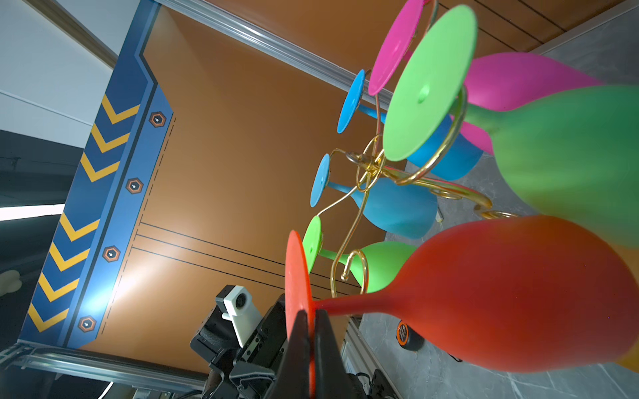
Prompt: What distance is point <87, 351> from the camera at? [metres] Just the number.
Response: 0.648

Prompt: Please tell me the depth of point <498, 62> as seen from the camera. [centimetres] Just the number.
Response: 18.0

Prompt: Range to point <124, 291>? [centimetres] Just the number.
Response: 66.5

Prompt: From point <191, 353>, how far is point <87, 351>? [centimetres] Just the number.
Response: 27.9

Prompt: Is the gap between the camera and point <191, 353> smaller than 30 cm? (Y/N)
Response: N

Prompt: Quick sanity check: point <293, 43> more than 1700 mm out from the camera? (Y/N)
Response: N

